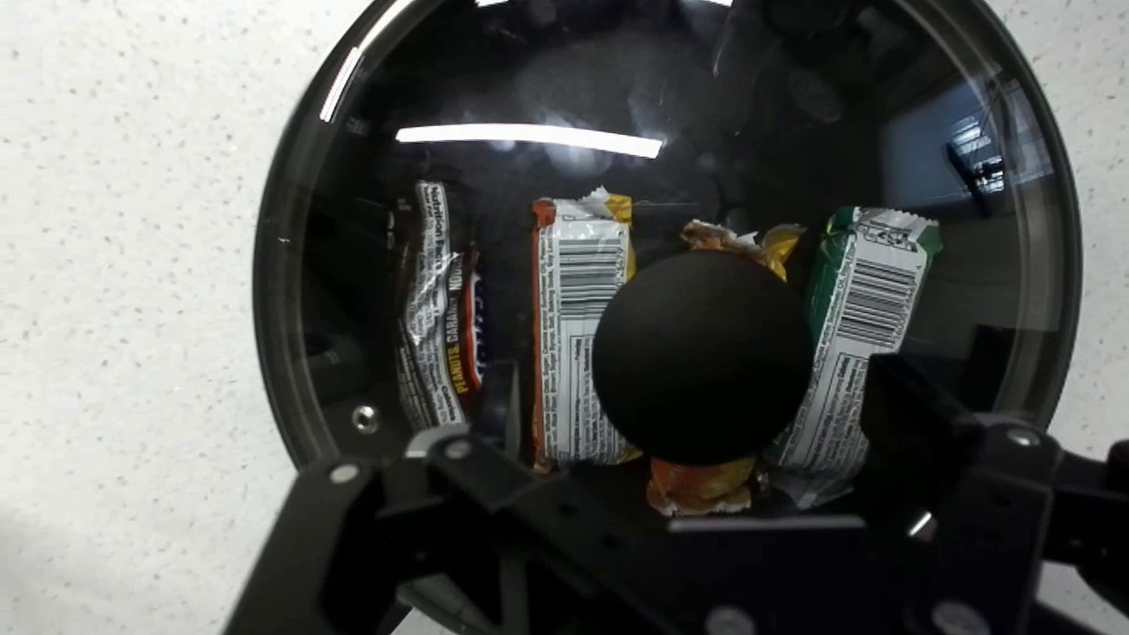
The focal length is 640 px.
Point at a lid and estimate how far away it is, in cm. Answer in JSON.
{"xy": [754, 113], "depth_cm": 26.5}
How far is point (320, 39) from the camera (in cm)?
26.1
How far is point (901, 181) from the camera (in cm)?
26.4
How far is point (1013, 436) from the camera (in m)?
0.113
